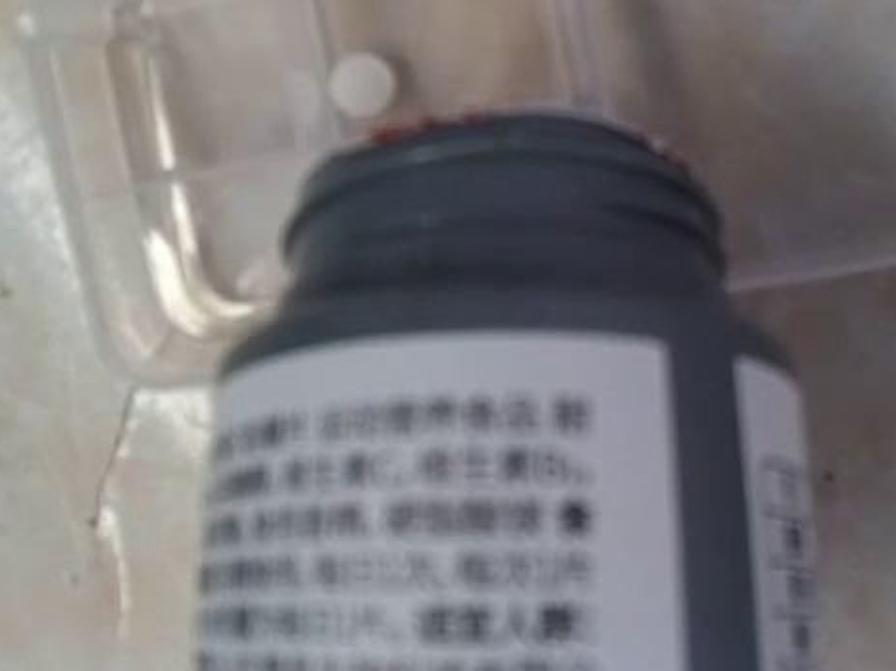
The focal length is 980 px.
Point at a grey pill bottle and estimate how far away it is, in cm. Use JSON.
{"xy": [539, 250], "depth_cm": 7.0}
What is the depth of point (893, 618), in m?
0.138
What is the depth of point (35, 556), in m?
0.143
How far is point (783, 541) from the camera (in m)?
0.066
